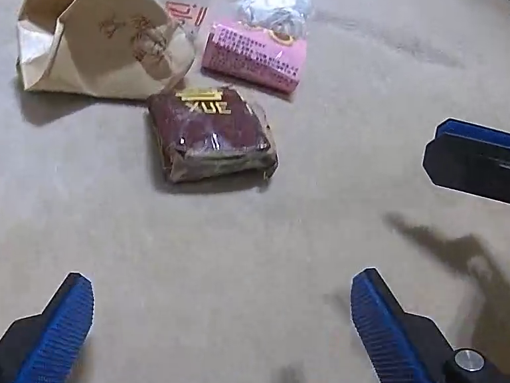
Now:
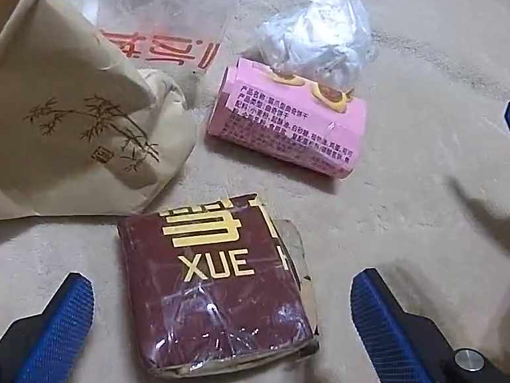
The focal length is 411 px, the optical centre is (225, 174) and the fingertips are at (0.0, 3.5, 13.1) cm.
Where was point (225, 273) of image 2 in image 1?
[213, 111]
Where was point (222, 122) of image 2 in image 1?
[210, 55]
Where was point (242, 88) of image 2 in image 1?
[222, 30]
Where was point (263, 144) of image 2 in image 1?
[238, 67]
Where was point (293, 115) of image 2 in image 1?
[255, 45]
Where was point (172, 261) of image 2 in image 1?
[181, 104]
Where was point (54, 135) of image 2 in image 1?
[113, 39]
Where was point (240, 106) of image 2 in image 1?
[221, 40]
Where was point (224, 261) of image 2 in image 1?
[212, 106]
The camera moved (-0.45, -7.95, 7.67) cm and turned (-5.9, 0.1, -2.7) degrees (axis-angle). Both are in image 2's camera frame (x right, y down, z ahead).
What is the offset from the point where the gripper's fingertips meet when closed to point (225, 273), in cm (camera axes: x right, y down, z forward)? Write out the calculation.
Same point in image 1: (213, 111)
Lens distortion: small
With the camera's turn undone = (213, 111) rotated by (5.9, -0.1, 2.7) degrees = (216, 66)
Shift in y = 66 - 273 = -207 px
Pixels from centre = 66 - 174 = -108 px
Depth = (focal length · move down - pixels from centre · move ahead) / shift = (411 · (-7.95) - (-108) · 7.67) / (-207) = (-3267.45 - (-828.36)) / (-207) = -2439.09 / (-207) = 11.8 cm
Right of the camera = (x - centre x) · depth / focal length = (225 - 225) · 11.8 / 411 = 0.0 cm
Down from the camera = (y - centre y) · depth / focal length = (273 - 174) · 11.8 / 411 = 2.8 cm
Offset = (right, down, depth) - fingertips = (0.0, 2.8, 11.8) - (0.0, 3.5, 13.1) = (0.0, -0.7, -1.3) cm
Between the fingers? yes
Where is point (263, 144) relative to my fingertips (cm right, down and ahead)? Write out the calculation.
Same point in image 1: (238, 67)
Lens distortion: small
With the camera's turn undone = (238, 67) rotated by (5.9, -0.1, 2.7) degrees = (244, 21)
Shift in y = 21 - 144 = -123 px
Pixels from centre = 21 - 174 = -153 px
Depth = (focal length · move down - pixels from centre · move ahead) / shift = (411 · (-7.95) - (-153) · 7.67) / (-123) = (-3267.45 - (-1173.51)) / (-123) = -2093.94 / (-123) = 17.0 cm
Right of the camera = (x - centre x) · depth / focal length = (263 - 225) · 17.0 / 411 = 1.6 cm
Down from the camera = (y - centre y) · depth / focal length = (144 - 174) · 17.0 / 411 = -1.2 cm
Offset = (right, down, depth) - fingertips = (1.6, -1.2, 17.0) - (0.0, 3.5, 13.1) = (1.6, -4.7, 3.9) cm
Between the fingers? no
